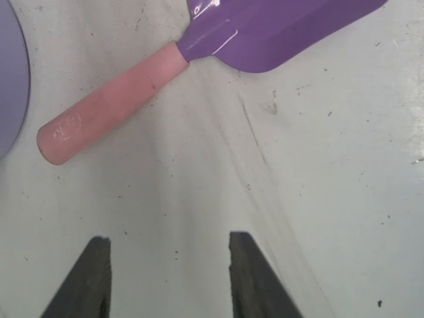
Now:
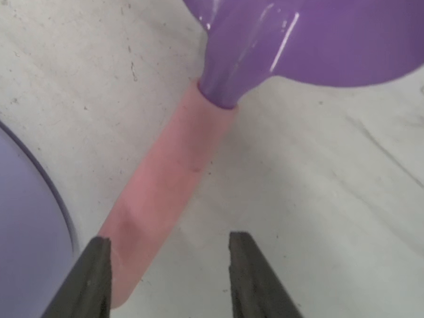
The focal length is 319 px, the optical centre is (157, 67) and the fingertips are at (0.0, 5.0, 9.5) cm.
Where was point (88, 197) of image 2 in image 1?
[53, 98]
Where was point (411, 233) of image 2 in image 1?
[244, 173]
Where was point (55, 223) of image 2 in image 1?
[20, 104]
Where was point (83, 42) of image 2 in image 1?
out of view
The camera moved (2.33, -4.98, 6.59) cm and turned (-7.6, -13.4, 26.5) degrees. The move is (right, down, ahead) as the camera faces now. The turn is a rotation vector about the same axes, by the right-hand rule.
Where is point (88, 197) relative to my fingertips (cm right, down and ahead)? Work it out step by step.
In image 1: (53, 98)
Lens distortion: small
Without the rotation = (53, 98) rotated by (7.6, 13.4, -26.5) degrees = (143, 81)
Shift in y = 81 − 197 = -116 px
Pixels from centre = 81 − 67 = 14 px
Depth = (focal length × move down − pixels from centre × move ahead) ÷ shift = (319 × (-4.98) − 14 × 6.59) ÷ (-116) = (-1588.62 − 92.26) ÷ (-116) = -1680.88 ÷ (-116) = 14.5 cm
Right of the camera ≈ -3.2 cm
Down from the camera ≈ 5.5 cm
Offset = (right, down, depth) − fingertips = (-3.2, 5.5, 14.5) − (0.0, 5.0, 9.5) = (-3.2, 0.5, 5.0) cm
Is that point where the fingertips would close? no
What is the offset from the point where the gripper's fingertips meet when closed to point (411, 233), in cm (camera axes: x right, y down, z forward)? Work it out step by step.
In image 1: (244, 173)
Lens distortion: small
Without the rotation = (244, 173) rotated by (7.6, 13.4, -26.5) degrees = (359, 67)
Shift in y = 67 − 233 = -166 px
Pixels from centre = 67 − 67 = 0 px
Depth = (focal length × move down − pixels from centre × move ahead) ÷ shift = (319 × (-4.98) − 0 × 6.59) ÷ (-166) = (-1588.62 − 0) ÷ (-166) = -1588.62 ÷ (-166) = 9.6 cm
Right of the camera ≈ 7.6 cm
Down from the camera ≈ 4.7 cm
Offset = (right, down, depth) − fingertips = (7.6, 4.7, 9.6) − (0.0, 5.0, 9.5) = (7.6, -0.3, 0.1) cm
Is that point where the fingertips would close? no
